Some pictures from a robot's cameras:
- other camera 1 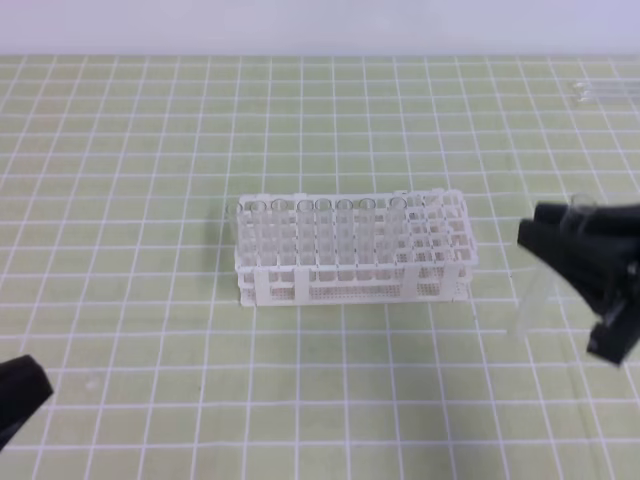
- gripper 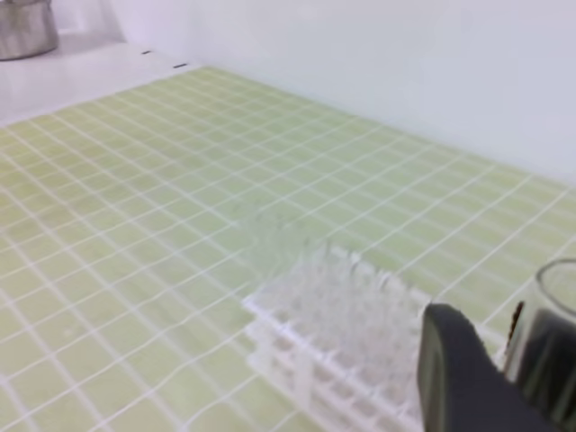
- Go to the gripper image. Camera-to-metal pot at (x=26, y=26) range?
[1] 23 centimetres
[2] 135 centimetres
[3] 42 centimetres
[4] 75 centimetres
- 2
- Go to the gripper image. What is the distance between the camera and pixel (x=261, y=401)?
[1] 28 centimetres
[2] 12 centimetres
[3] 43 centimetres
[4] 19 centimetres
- 3
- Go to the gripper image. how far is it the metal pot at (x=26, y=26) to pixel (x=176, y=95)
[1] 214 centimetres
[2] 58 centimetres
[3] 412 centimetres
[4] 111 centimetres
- 2
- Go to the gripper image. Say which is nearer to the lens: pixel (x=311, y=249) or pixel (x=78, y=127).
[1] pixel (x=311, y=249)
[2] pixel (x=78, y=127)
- 1
